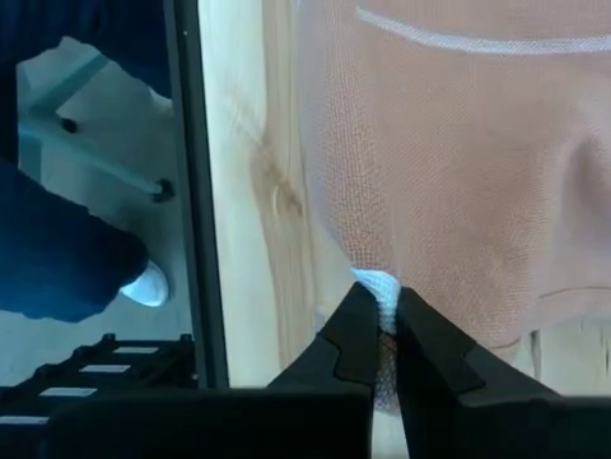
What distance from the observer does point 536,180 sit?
18.6 centimetres

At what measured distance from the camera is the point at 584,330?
205mm

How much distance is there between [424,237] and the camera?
19.2 centimetres

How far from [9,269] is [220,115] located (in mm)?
538

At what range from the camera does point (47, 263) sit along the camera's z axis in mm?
647

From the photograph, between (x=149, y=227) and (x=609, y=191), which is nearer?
(x=609, y=191)

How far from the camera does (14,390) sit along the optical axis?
14.24 inches

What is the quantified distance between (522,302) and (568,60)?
120mm

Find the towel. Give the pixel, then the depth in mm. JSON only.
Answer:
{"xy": [472, 167], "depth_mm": 194}

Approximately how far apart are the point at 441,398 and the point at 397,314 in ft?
0.088

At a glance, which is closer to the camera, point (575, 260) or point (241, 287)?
point (575, 260)

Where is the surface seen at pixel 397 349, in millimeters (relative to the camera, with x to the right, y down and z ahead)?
(20, 27, 89)

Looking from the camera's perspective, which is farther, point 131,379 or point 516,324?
point 131,379

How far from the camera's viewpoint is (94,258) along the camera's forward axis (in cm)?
71.1

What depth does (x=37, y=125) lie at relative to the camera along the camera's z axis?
1084 mm

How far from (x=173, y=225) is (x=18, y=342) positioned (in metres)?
0.601

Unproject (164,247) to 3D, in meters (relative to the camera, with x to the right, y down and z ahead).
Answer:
(-0.382, 0.051, 1.169)

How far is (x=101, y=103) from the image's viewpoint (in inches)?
46.13
